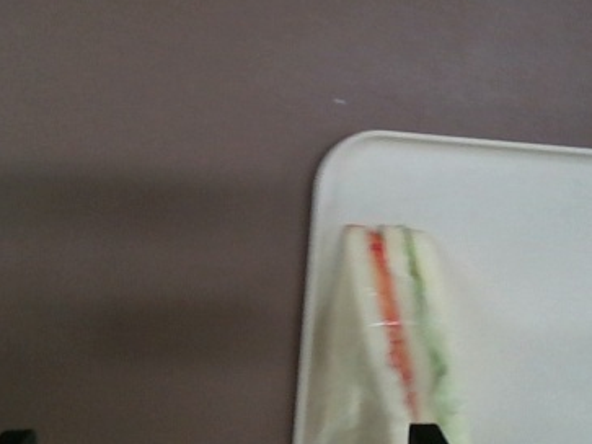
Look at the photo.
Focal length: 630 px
sensor-to-pixel <385, 178> distance:
353 mm.
pixel <540, 337> camera range:
365 mm.
measured depth of pixel <114, 116>:
351 mm.
camera range to pixel <388, 230>:
356 mm.
pixel <307, 273> distance from lens:
363 mm.
measured distance pixel <540, 337> to pixel <294, 75>:
207 mm.
Euclidean distance pixel <307, 273> to pixel <385, 178>:
70 mm.
